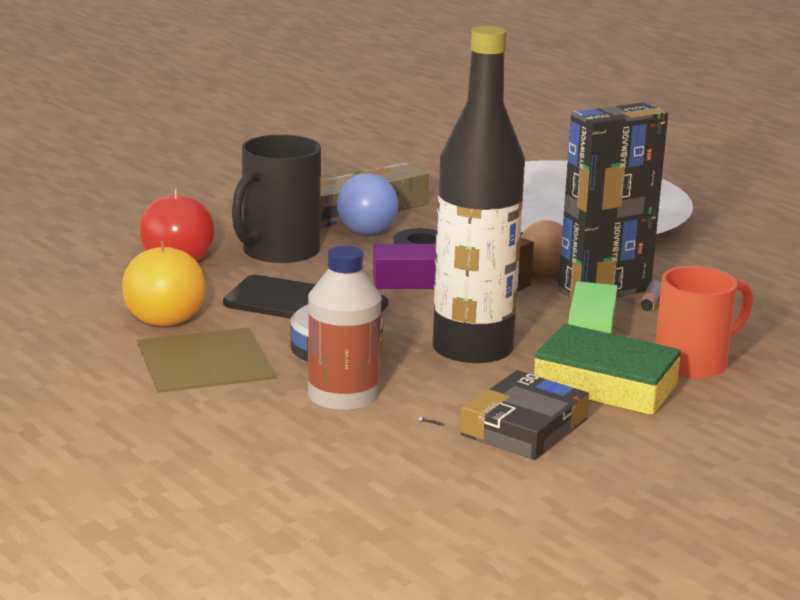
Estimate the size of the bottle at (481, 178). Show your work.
Physical size ≈ 30.6 cm
Opposite edges: (473, 362), (488, 26)
Size in the image = √((488 − 473)² + (362 − 26)²) = 336 px
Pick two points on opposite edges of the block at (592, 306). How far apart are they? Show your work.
Physical size ≈ 4.0 cm
Opposite edges: (571, 304), (614, 309)
Size in the image = √((614 − 571)² + (309 − 304)²) = 43 px
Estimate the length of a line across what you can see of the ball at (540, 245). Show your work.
Physical size ≈ 5.4 cm
Opposite edges: (538, 273), (542, 220)
Size in the image = √((542 − 538)² + (273 − 220)²) = 53 px
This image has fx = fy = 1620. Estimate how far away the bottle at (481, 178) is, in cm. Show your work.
Distance from the camera = focal length × physical size / size in the image = 1620 × 30.6 / 336 = 147.5 cm
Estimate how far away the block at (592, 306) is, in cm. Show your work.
Distance from the camera = focal length × physical size / size in the image = 1620 × 4.0 / 43 = 150.7 cm
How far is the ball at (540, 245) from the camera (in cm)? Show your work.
Distance from the camera = focal length × physical size / size in the image = 1620 × 5.4 / 53 = 165.1 cm
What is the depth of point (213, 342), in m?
1.503
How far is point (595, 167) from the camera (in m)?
1.557
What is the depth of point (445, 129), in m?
2.124
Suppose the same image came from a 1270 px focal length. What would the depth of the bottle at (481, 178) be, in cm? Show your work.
Distance from the camera = focal length × physical size / size in the image = 1270 × 30.6 / 336 = 115.7 cm
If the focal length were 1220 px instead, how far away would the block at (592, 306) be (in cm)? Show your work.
Distance from the camera = focal length × physical size / size in the image = 1220 × 4.0 / 43 = 113.5 cm
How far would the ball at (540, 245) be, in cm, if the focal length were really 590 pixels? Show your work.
Distance from the camera = focal length × physical size / size in the image = 590 × 5.4 / 53 = 60.1 cm
